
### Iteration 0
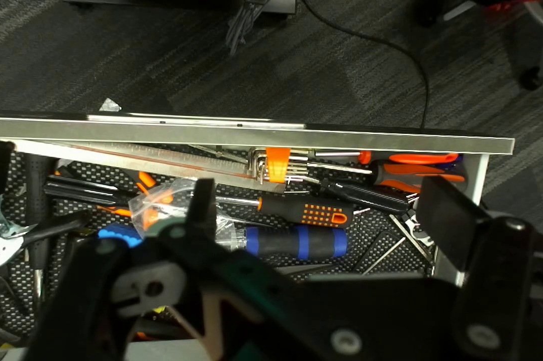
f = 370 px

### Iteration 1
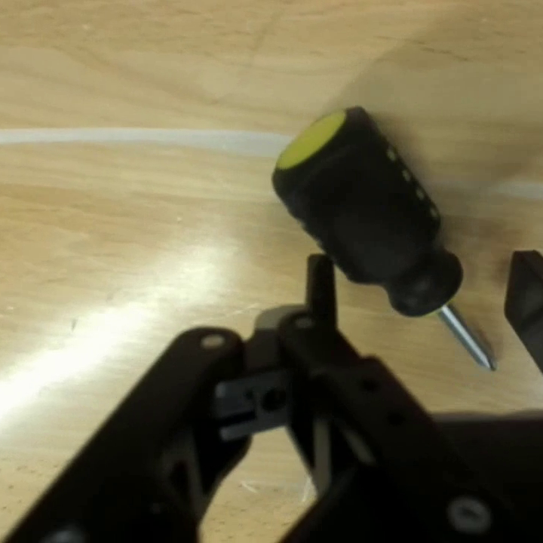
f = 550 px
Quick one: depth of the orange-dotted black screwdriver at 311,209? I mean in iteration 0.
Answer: The depth is 40 centimeters.
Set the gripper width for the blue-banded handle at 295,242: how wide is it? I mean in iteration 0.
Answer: 4 centimeters wide.
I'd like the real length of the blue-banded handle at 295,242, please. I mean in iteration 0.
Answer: 12 centimeters, roughly.
